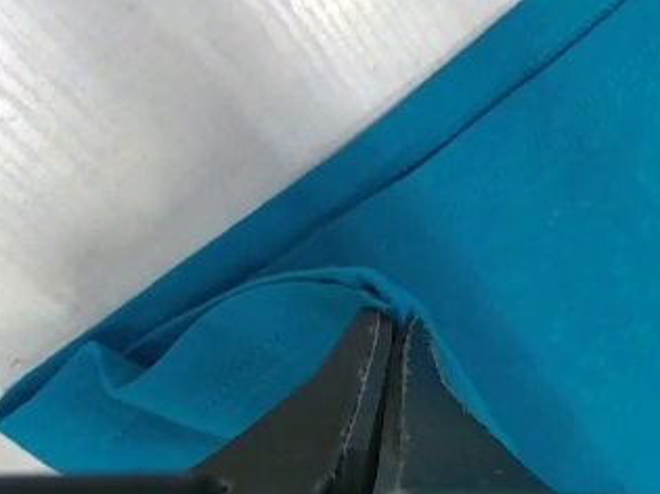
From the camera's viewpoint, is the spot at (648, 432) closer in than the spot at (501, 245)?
no

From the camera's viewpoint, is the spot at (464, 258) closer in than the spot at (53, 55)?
no

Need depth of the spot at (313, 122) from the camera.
approx. 18.7 cm

